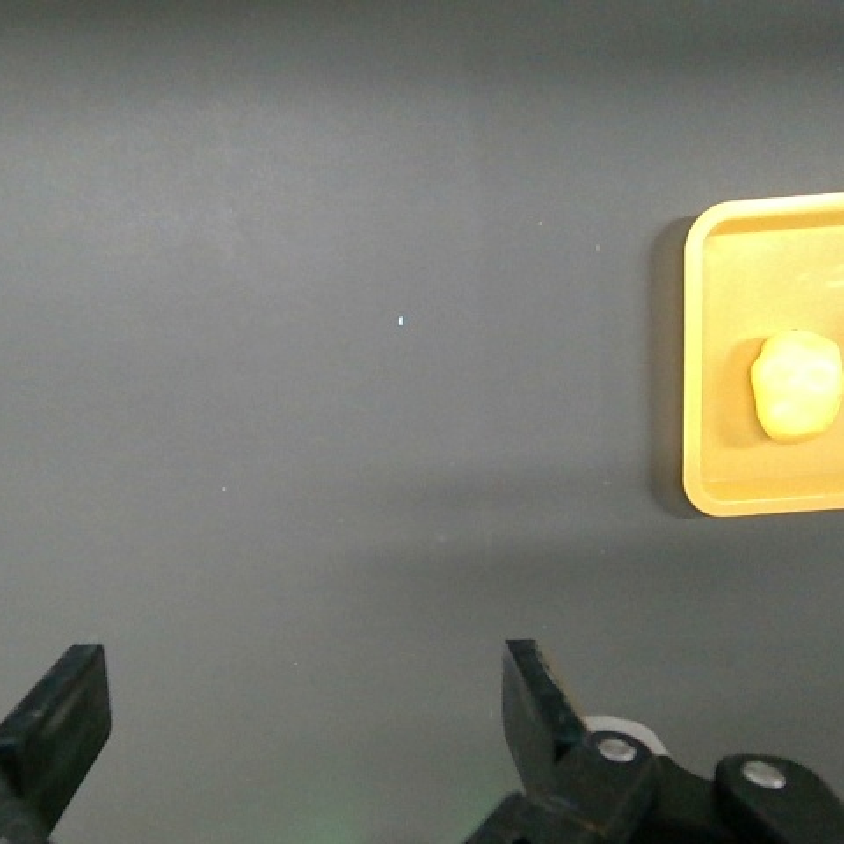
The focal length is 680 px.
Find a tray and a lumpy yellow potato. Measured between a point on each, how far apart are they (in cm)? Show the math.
Tray: at (792, 262), depth ≈ 57.5 cm
Lumpy yellow potato: at (799, 370), depth ≈ 54.7 cm
Gap in the image plane ≈ 9.5 cm
Depth gap = 57.5 - 54.7 = 2.8 cm
Straight-line distance = sqrt(gap in the image plane^2 + depth gap^2) = sqrt(9.5^2 + 2.8^2) = 9.9 cm
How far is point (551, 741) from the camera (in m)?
0.114
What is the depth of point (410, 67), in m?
0.558
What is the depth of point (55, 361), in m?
0.610
